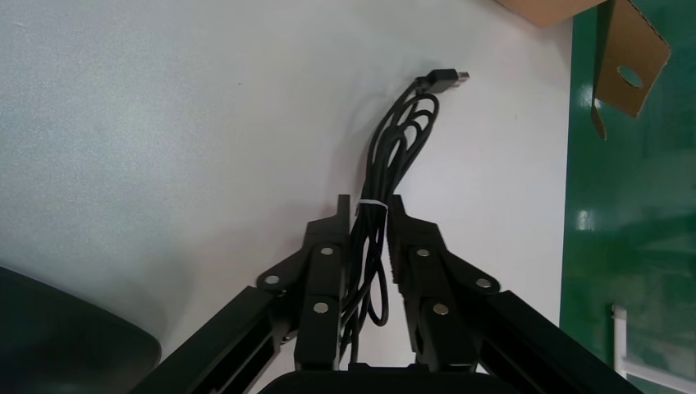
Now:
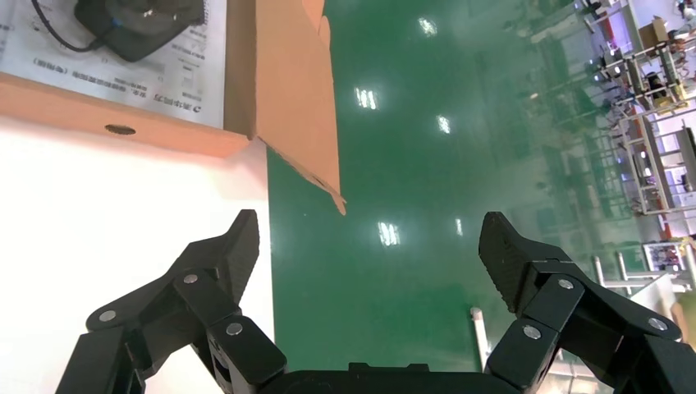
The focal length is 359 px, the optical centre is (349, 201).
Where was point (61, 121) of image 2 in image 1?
out of view
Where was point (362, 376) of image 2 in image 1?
on the gripper
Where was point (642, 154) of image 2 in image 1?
out of view
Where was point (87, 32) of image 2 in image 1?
out of view
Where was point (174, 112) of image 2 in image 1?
out of view
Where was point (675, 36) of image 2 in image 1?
out of view
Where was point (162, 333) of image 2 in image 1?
on the gripper
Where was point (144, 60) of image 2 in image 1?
out of view
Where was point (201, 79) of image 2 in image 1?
out of view
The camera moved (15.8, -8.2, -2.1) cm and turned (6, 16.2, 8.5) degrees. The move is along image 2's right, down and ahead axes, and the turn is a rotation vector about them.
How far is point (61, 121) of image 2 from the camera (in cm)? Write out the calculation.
Same point in image 1: out of view, so can't triangulate
Estimated depth: about 24.7 cm
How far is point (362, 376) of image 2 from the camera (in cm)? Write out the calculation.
Same point in image 1: it moves with the camera, so can't triangulate
Estimated depth: about 7.0 cm
